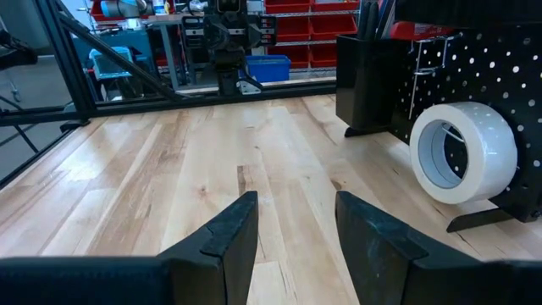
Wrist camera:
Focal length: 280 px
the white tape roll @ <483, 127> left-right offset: Right by 0.20 m.
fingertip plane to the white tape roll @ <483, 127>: 0.16 m.
